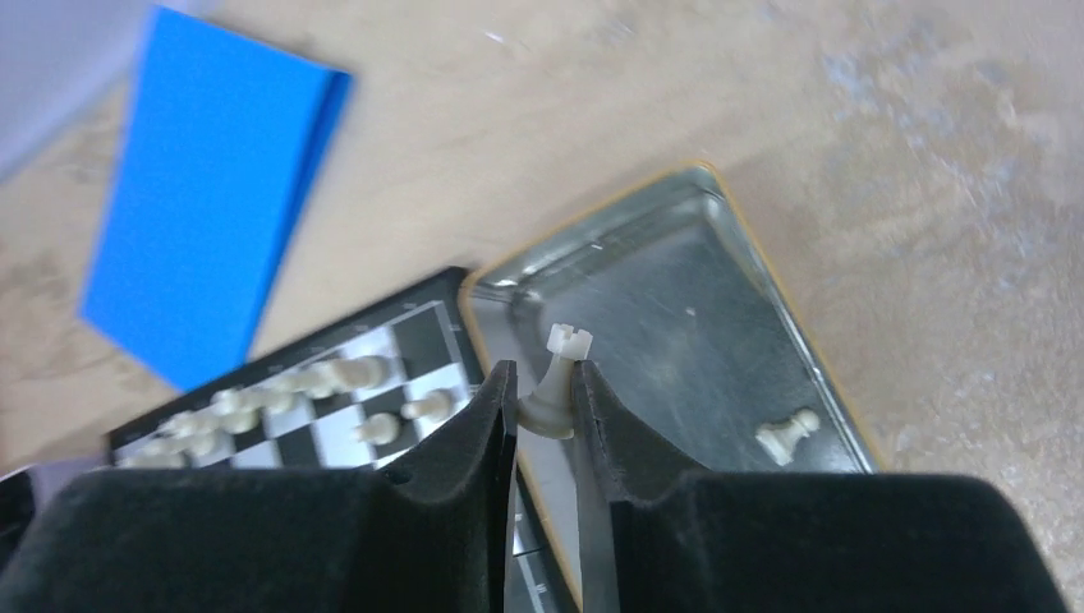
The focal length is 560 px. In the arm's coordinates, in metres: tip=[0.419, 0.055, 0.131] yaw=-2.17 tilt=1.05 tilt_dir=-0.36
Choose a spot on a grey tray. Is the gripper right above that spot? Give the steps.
Grey tray: pixel (648, 275)
Where the gripper would land: (642, 373)
Offset right in the image ≈ 0.003 m
Offset up in the image ≈ 0.045 m
Image right, in the arm's axes = (cos(yaw), sin(yaw)) = (cos(-2.17), sin(-2.17)) = (-0.564, -0.826)
Image up, in the arm's axes = (-sin(yaw), cos(yaw)) = (0.826, -0.564)
Move = offset right * image right + offset up * image up = 0.003 * (-0.564, -0.826) + 0.045 * (0.826, -0.564) = (0.035, -0.028) m
Goal = tip + move = (0.419, 0.055) + (0.035, -0.028) = (0.454, 0.027) m
Distance to move = sqrt(0.035^2 + (-0.028)^2) = 0.045 m
Lined up (within 0.02 m)? 0.045 >= 0.02, so no
